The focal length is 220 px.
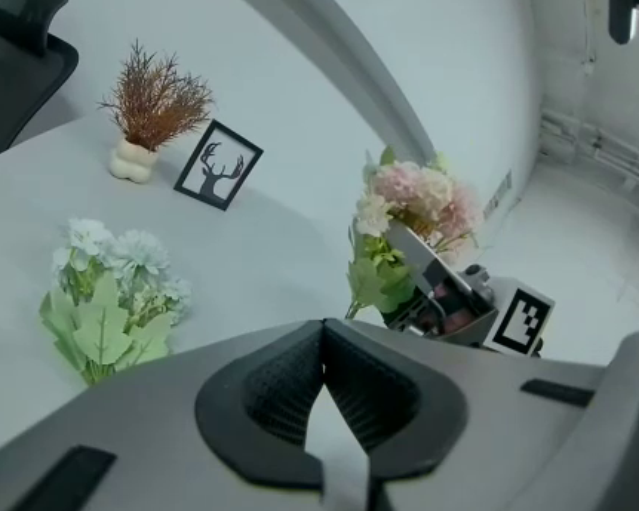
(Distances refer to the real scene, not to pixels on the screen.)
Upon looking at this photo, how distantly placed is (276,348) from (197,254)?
36.0 cm

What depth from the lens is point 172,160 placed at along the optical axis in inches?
22.31

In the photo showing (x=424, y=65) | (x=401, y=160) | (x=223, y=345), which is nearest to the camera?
(x=223, y=345)

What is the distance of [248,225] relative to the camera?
60.8 cm

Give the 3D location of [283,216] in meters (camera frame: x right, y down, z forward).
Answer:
(-0.144, -0.153, 0.880)

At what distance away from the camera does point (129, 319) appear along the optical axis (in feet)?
0.527

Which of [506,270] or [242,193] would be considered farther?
[506,270]

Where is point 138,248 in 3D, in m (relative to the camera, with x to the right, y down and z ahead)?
(-0.168, -0.001, 0.177)

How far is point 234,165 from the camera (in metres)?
0.512

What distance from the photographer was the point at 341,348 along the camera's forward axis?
98mm

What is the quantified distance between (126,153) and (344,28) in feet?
2.575

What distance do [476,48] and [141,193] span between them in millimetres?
1553

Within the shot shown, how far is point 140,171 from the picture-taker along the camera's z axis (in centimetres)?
36.4

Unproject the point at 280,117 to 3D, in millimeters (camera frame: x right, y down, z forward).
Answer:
(-150, -520, 739)

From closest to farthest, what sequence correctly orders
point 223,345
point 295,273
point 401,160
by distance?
point 223,345 → point 295,273 → point 401,160

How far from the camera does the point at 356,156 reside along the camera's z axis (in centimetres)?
101.2

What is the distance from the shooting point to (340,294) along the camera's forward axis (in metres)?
0.657

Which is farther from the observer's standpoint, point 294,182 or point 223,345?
point 294,182

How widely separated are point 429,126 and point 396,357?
117.1cm

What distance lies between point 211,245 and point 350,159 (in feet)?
2.699

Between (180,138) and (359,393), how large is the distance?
82.6 cm

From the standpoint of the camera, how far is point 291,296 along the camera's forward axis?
1.578 feet

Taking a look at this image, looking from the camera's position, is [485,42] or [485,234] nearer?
[485,42]
